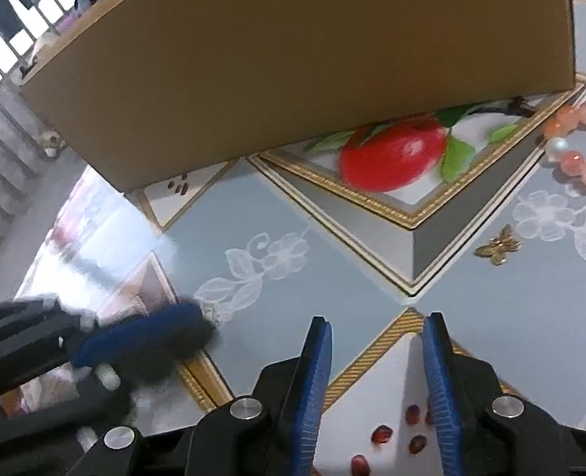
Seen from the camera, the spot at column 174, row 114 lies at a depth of 20.9 centimetres.
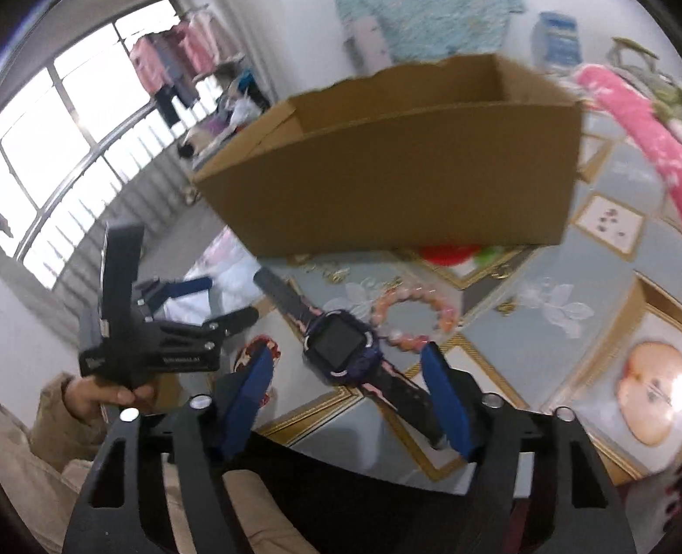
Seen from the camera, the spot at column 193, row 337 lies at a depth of 15.6 centimetres.
